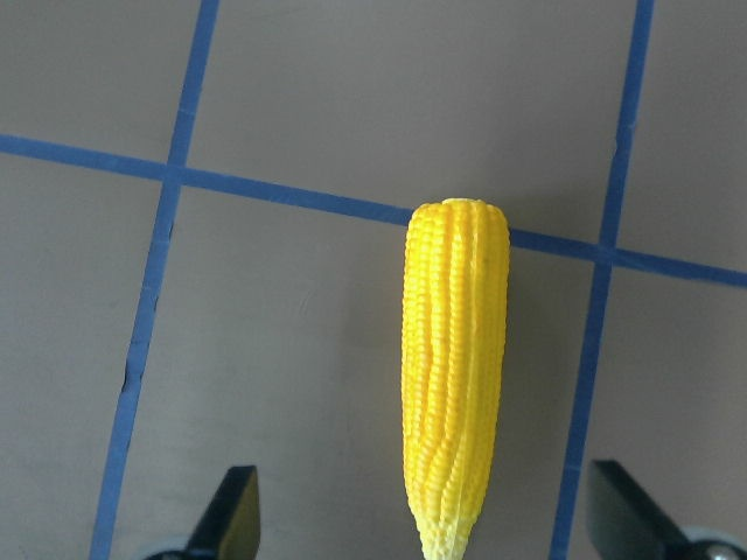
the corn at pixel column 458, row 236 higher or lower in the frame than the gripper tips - higher
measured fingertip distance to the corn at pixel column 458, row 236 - 12.1 cm
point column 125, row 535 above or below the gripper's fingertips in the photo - below
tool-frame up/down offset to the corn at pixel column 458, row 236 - up by 6.9 cm
